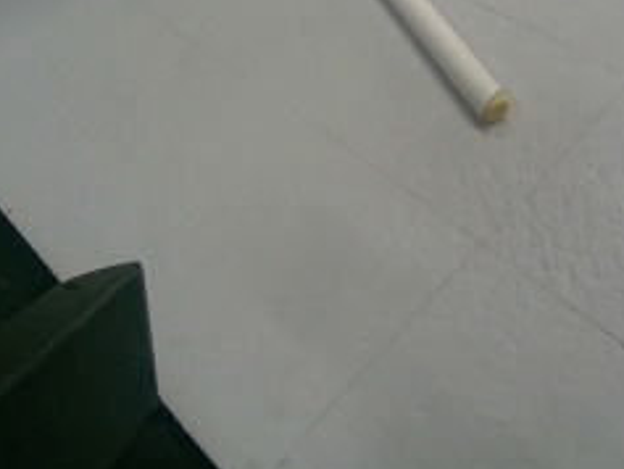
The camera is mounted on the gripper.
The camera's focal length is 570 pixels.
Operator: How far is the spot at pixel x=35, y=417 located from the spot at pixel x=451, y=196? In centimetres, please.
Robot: approximately 16.2 centimetres
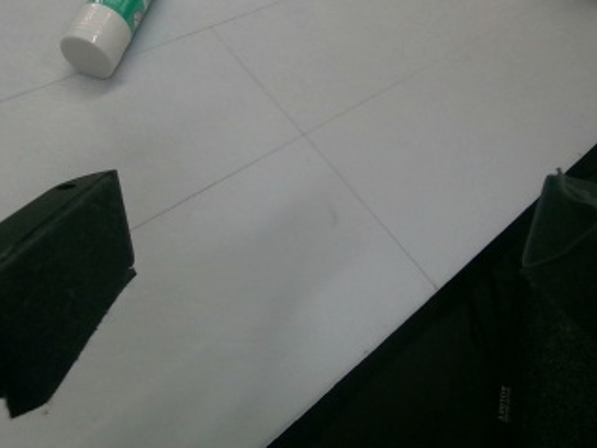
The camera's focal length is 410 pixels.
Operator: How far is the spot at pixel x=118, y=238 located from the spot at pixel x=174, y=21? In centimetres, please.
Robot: approximately 20.3 centimetres
